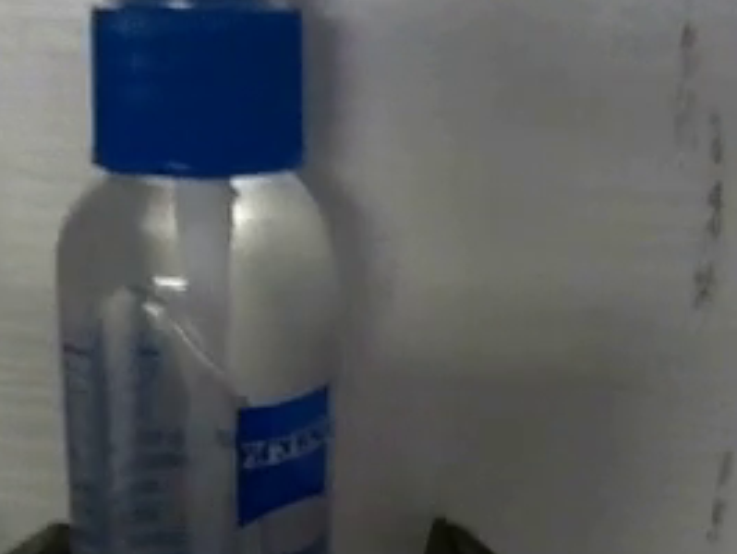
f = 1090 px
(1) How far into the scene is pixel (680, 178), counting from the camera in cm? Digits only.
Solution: 13.2
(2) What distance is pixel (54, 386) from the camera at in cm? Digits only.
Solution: 14.3
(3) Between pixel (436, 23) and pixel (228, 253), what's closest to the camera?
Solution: pixel (228, 253)
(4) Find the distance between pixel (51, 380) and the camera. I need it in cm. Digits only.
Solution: 14.3
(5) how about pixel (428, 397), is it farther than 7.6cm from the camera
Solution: Yes.
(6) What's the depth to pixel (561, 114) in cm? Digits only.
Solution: 13.1
